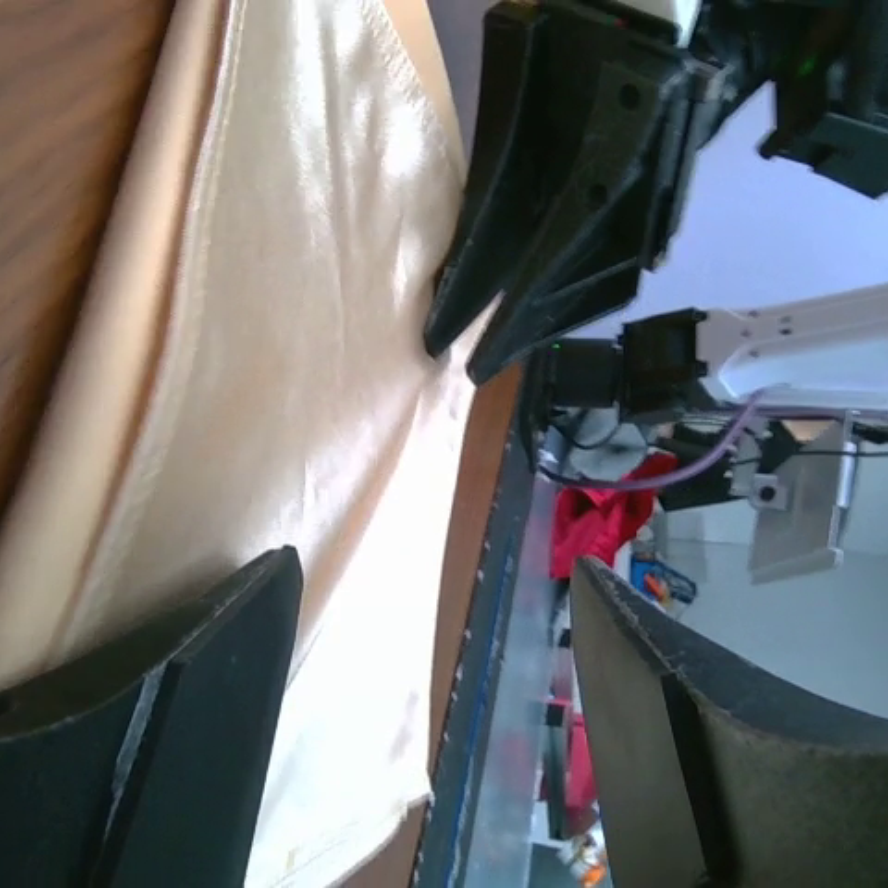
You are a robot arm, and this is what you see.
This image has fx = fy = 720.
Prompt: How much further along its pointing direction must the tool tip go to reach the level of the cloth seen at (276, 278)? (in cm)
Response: 5.5

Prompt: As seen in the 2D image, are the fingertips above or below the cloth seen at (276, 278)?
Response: below

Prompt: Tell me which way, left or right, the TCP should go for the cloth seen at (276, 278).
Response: left

